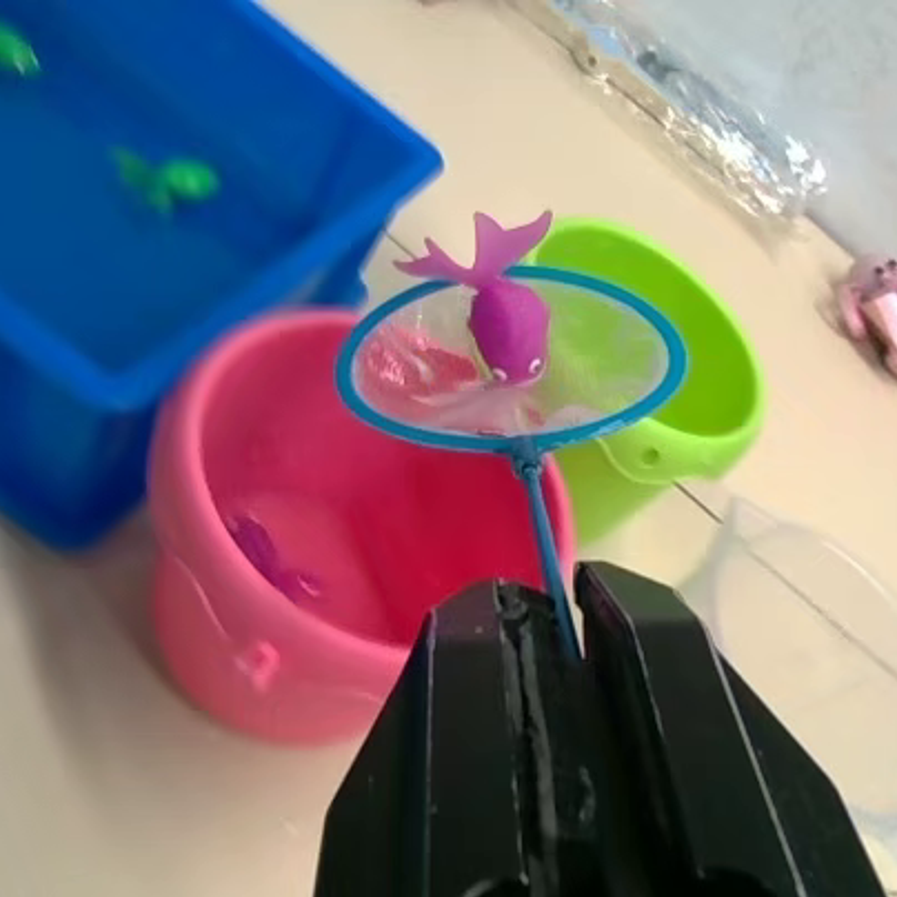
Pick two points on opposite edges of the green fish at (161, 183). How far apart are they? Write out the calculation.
Real size ≈ 3.6 cm
Endpoints: (123, 178), (216, 192)
Apparent size = √((216 − 123)² + (192 − 178)²) = 94 px
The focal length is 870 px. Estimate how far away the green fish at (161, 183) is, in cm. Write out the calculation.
Distance from the camera = focal length × real size ÷ apparent size = 870 × 3.6 ÷ 94 = 33.3 cm
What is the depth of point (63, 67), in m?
0.364
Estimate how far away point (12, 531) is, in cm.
26.6
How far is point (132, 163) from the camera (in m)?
0.353
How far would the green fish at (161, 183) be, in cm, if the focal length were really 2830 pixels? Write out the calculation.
Distance from the camera = focal length × real size ÷ apparent size = 2830 × 3.6 ÷ 94 = 108.4 cm
